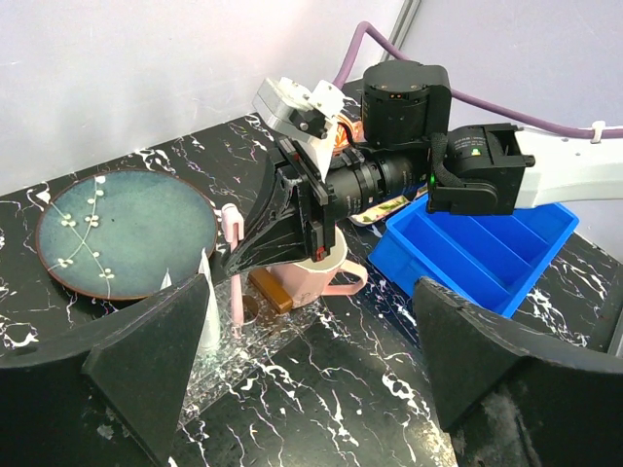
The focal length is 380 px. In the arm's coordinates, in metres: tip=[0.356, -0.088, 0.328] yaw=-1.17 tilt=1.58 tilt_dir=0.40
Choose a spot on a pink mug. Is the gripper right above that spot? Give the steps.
Pink mug: at (306, 281)
Spot straight below the gripper: (236, 456)
Gap right in the picture ≈ 0.048 m
Gap up in the picture ≈ 0.157 m
Picture right, in the arm's axes = (cos(yaw), sin(yaw)) = (cos(-1.17), sin(-1.17)) = (0.390, -0.921)
Picture up, in the arm's axes = (-sin(yaw), cos(yaw)) = (0.921, 0.390)
Move = gap right × picture right + gap up × picture up = 0.048 × (0.390, -0.921) + 0.157 × (0.921, 0.390) = (0.163, 0.017) m
Goal = tip + move = (0.356, -0.088) + (0.163, 0.017) = (0.519, -0.071) m
Distance to move = √(0.163² + 0.017²) = 0.164 m
Lined up (within 0.02 m)? 0.164 ≥ 0.02, so no
